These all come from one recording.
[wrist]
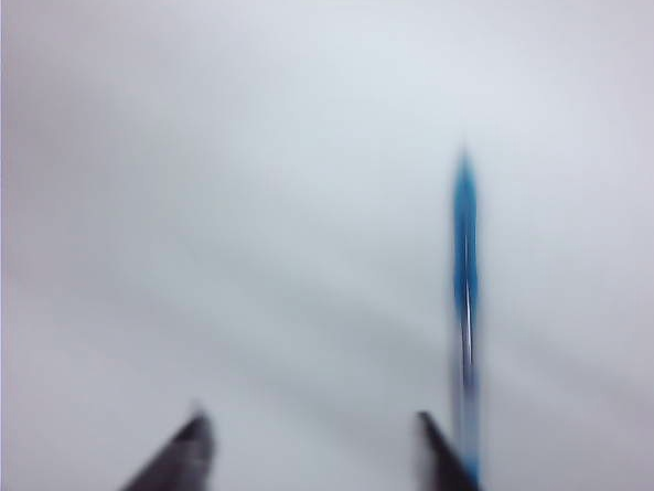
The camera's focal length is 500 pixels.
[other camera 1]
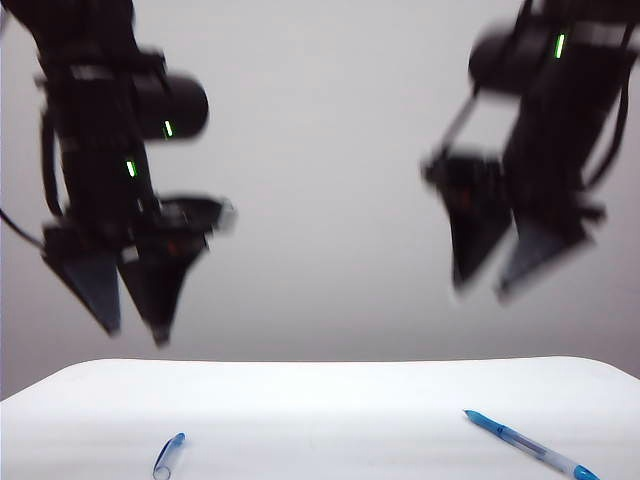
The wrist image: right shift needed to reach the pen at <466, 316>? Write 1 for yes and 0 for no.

1

